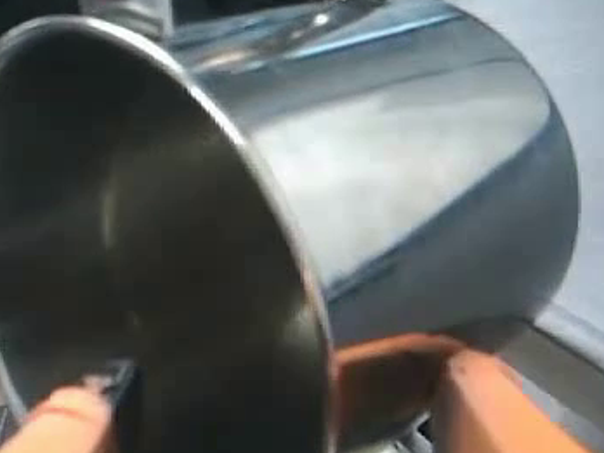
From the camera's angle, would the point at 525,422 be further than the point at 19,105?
No

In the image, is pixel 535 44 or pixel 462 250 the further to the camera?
pixel 535 44

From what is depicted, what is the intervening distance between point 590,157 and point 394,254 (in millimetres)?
121

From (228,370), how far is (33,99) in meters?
0.057

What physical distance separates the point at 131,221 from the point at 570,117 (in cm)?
12.9

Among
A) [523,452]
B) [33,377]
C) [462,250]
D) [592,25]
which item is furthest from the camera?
[592,25]

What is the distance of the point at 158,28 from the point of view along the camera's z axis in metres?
0.110

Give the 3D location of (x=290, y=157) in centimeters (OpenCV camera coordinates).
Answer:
(-0.1, -0.8, 10.3)

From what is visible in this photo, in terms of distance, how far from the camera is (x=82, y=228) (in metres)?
0.150

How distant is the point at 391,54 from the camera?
12.3 centimetres

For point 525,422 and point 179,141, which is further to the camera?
point 179,141

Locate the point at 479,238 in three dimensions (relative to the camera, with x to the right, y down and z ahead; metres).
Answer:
(0.025, 0.002, 0.120)

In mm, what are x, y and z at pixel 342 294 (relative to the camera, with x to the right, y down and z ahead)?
(5, 8, 103)

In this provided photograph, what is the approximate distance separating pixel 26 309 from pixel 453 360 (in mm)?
73

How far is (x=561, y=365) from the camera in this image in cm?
16.9

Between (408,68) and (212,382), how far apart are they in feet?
0.214

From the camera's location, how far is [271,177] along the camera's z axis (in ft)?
0.329

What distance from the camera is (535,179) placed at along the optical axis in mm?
129

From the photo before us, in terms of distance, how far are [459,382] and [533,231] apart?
0.033 meters

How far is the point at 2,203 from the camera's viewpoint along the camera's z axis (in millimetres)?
139

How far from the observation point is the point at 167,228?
15.3 centimetres

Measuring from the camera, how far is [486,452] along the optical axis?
0.311 feet

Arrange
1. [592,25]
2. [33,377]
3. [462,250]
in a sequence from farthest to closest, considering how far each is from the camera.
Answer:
1. [592,25]
2. [33,377]
3. [462,250]
